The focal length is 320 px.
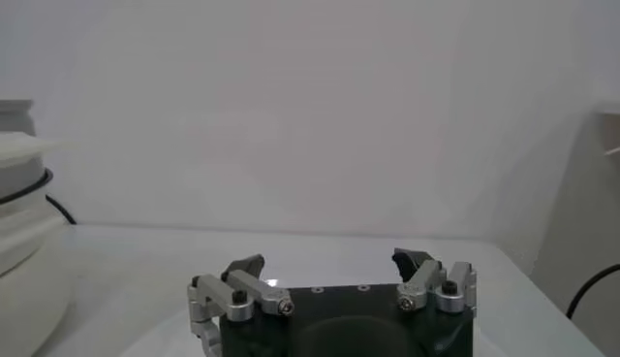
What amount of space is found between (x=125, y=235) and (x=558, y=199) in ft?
2.264

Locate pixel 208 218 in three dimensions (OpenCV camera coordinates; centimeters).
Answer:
(-17.9, 5.9, 55.0)

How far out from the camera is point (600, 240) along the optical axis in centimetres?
46.8

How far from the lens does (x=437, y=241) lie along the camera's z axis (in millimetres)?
514

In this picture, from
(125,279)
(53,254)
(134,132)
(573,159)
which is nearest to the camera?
(53,254)

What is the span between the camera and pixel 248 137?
0.497 meters

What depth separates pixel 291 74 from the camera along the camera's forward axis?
1.509 ft

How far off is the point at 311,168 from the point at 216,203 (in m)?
0.174

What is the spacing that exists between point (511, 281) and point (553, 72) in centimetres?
28.2

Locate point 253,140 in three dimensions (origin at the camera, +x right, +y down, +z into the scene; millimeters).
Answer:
(-92, -69, 497)

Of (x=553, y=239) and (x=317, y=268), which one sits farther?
(x=553, y=239)

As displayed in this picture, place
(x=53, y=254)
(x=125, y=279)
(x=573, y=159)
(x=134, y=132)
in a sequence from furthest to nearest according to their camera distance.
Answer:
(x=134, y=132) > (x=573, y=159) > (x=125, y=279) > (x=53, y=254)

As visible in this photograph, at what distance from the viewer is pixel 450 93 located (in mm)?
444

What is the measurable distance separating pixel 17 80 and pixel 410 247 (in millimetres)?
680

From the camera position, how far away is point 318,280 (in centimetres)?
40.4

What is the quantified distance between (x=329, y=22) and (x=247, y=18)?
4.55 inches

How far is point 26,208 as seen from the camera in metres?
0.255

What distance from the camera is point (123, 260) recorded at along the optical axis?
45.4 centimetres

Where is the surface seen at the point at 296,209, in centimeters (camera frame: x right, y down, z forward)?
(-2.6, 4.0, 52.7)

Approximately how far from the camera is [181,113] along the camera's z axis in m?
0.496

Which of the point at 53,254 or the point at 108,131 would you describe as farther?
the point at 108,131

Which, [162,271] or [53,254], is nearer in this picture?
[53,254]

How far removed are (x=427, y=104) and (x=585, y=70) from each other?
0.665 ft
